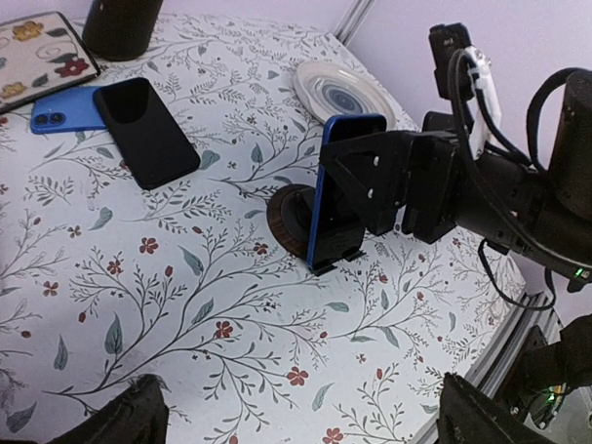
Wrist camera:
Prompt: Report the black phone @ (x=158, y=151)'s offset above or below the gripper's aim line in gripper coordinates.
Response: up: 2.6 centimetres

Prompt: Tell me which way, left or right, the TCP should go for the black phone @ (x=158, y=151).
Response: left

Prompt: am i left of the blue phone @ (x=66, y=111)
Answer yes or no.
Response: no

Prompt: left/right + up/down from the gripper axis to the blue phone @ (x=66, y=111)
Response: left: 25.4 centimetres, then up: 8.0 centimetres

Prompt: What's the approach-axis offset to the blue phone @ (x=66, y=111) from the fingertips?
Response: 24.6 centimetres

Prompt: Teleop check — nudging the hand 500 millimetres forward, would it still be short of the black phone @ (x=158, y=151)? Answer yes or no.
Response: no

